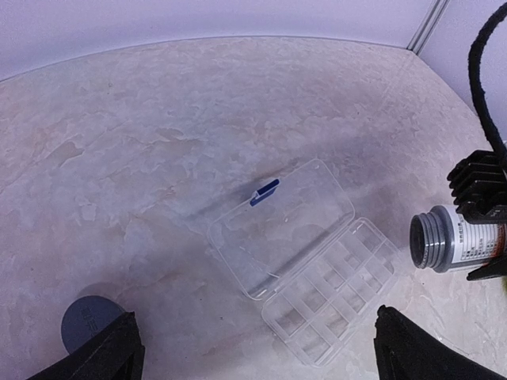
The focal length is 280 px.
**Question:** Check whether the container seen at (318, 265) lies right of the TCP. Answer yes or no.
**Answer:** yes

**Question:** Along the approach direction, how far is the container seen at (318, 265) past the fingertips?
**Answer:** approximately 112 millimetres

